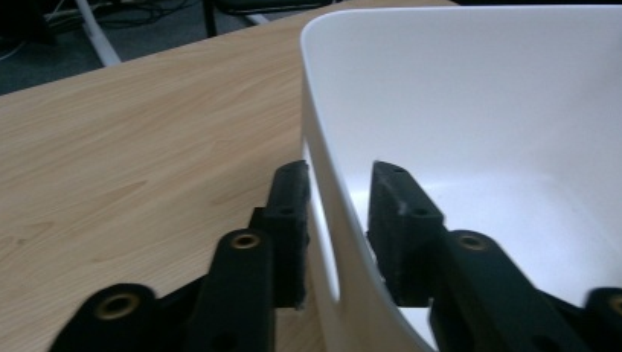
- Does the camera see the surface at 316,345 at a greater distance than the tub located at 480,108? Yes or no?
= no
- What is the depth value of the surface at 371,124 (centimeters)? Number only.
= 23.9
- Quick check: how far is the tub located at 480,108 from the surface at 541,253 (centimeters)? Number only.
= 11.5
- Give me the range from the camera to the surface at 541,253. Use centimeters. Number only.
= 24.0
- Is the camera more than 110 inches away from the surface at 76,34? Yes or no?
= no
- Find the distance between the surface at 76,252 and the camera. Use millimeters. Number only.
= 234
